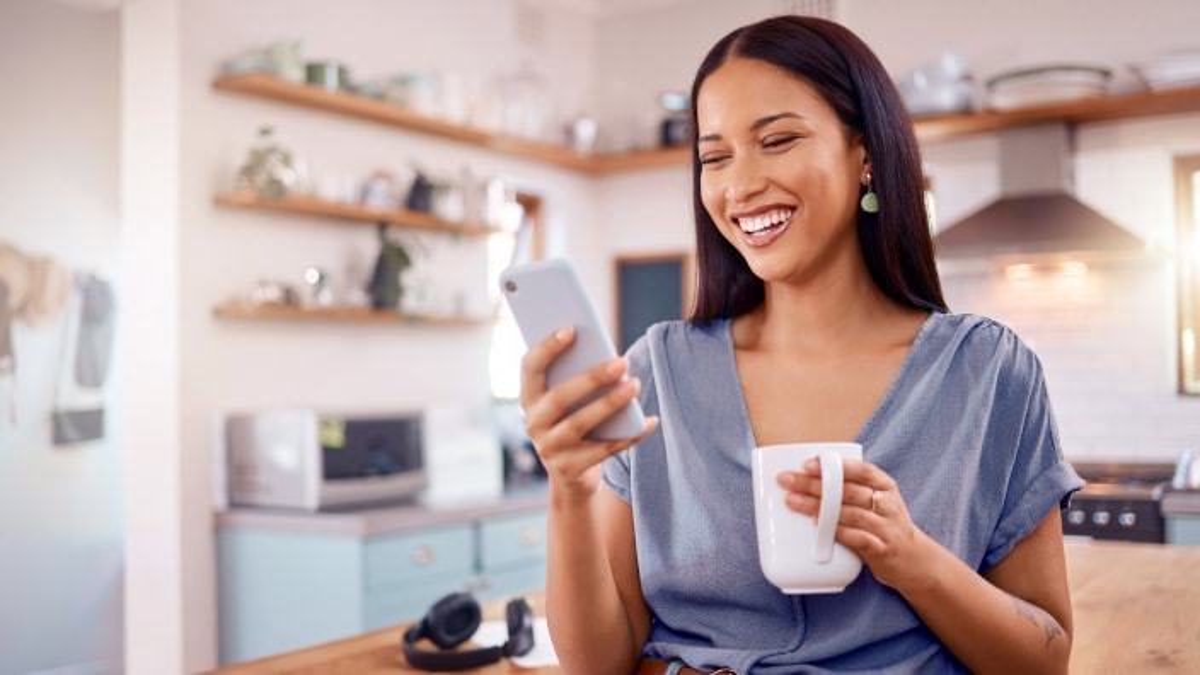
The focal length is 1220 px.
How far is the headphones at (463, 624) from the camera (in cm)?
162.3
